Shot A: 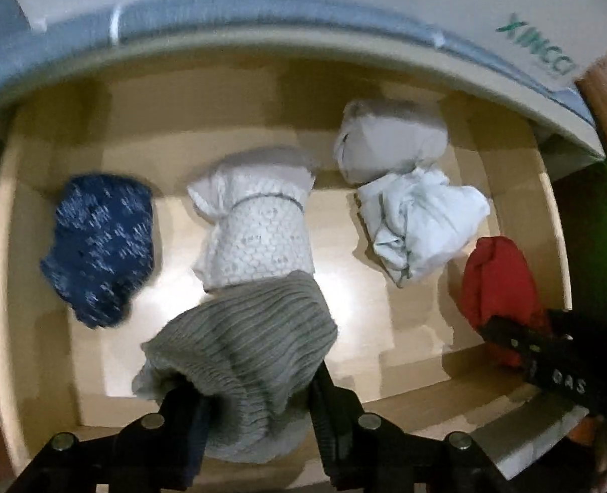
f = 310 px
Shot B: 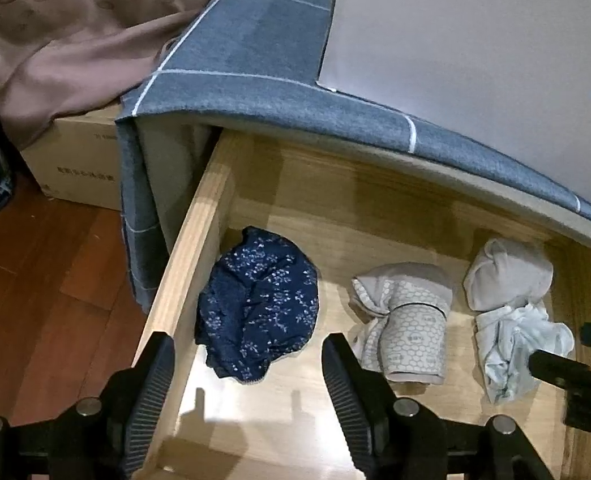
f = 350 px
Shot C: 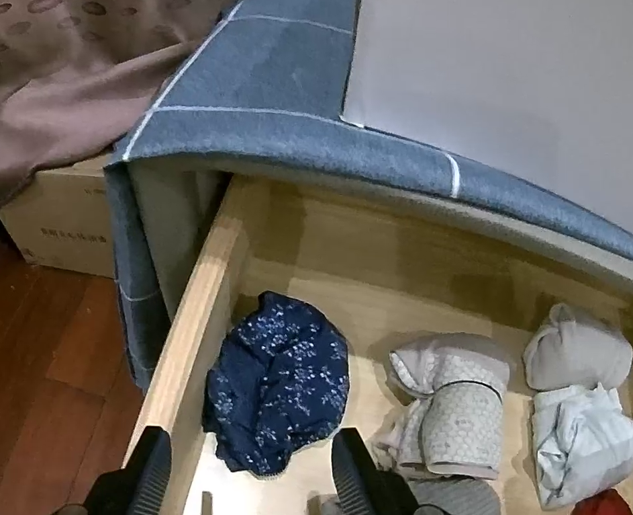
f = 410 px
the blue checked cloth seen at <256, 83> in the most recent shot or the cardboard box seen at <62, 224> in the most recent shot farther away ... cardboard box
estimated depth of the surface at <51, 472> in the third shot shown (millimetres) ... 407
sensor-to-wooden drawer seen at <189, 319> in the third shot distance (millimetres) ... 178
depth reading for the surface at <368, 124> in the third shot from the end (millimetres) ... 194
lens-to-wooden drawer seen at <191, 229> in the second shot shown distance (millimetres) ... 186
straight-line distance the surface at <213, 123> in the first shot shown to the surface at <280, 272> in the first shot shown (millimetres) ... 139
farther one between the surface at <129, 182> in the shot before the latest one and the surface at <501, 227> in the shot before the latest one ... surface at <501, 227> in the shot before the latest one
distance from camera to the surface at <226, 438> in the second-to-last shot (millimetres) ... 197
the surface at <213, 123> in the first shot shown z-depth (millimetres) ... 222
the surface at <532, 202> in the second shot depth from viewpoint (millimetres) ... 160
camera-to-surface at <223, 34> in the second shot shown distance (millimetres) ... 179
